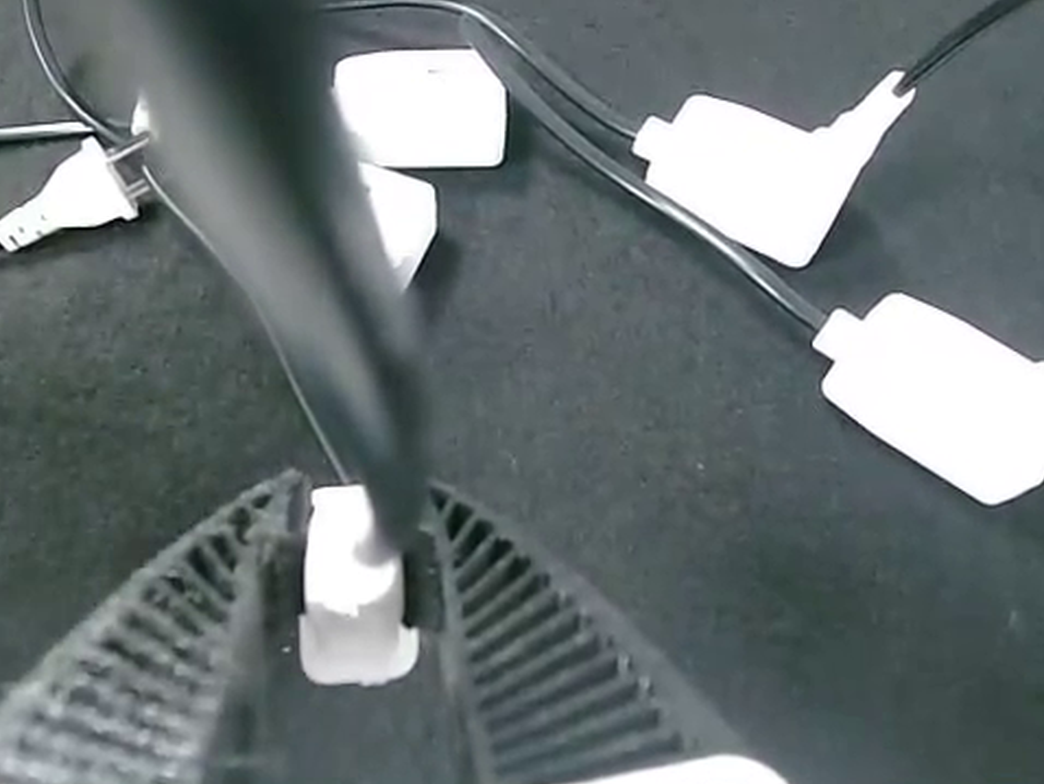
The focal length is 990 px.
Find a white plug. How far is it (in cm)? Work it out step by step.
Position in the image: (357, 608)
Opposite edges: (304, 585), (402, 585)
Size in pixels = 402 - 304 = 98 px
Actual size ~ 1.2 cm
Depth = focal length * actual size / size in pixels = 990 * 1.2 / 98 = 12.1 cm
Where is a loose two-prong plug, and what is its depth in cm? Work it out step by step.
Position in the image: (68, 212)
Opposite edges: (17, 251), (119, 171)
Size in pixels = sqrt((119 - 17)**2 + (251 - 171)**2) = 130 px
Actual size ~ 3.8 cm
Depth = focal length * actual size / size in pixels = 990 * 3.8 / 130 = 28.9 cm
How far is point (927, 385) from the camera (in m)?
0.22
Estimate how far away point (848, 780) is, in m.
0.21
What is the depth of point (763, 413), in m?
0.25
